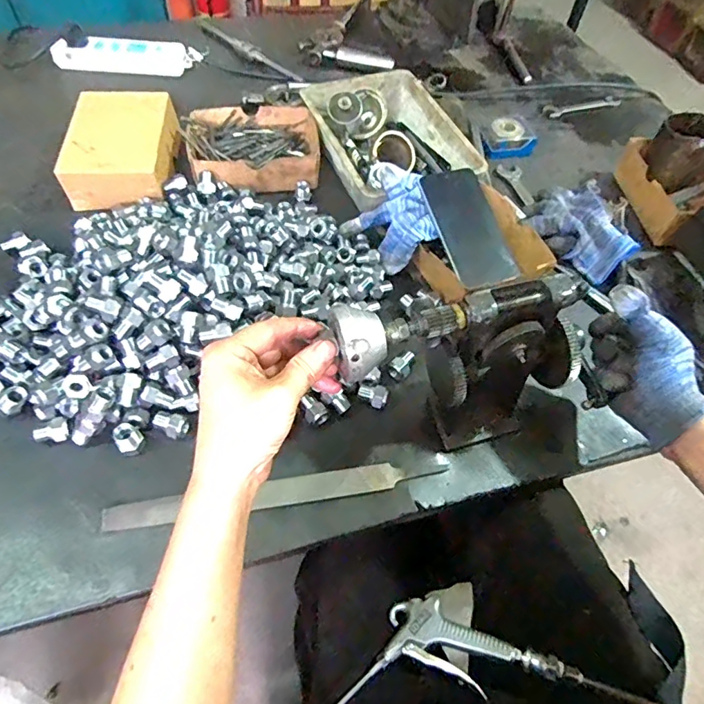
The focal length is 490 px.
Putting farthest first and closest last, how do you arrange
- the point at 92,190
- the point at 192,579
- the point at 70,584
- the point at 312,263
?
the point at 92,190, the point at 312,263, the point at 70,584, the point at 192,579

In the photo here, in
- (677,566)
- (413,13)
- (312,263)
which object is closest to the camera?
(312,263)

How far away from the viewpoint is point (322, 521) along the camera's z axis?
1.429 ft

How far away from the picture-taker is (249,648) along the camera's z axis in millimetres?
885

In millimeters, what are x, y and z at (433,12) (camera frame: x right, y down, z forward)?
(149, -624, 903)

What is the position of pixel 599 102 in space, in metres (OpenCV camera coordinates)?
(0.429, -0.433, 0.853)

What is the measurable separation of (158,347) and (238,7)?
2.167 m

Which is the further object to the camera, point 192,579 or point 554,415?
point 554,415

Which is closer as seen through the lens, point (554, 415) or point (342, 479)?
point (342, 479)

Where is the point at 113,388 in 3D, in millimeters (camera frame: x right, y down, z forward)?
(-214, 33, 441)

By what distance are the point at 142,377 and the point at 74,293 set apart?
0.381ft

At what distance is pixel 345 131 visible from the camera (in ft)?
2.290

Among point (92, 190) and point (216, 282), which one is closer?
point (216, 282)

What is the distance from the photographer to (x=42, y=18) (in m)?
1.696

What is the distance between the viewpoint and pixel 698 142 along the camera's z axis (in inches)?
25.19

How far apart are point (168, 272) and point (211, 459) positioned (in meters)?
0.238

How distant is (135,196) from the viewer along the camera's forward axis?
0.622 m

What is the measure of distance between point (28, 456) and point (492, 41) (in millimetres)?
1004

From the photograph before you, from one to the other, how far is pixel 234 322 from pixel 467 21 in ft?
2.381

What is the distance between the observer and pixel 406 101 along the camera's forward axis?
73.9 cm

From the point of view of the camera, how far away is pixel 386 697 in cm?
46.1

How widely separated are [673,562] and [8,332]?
4.067 ft

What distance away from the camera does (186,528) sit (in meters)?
0.276
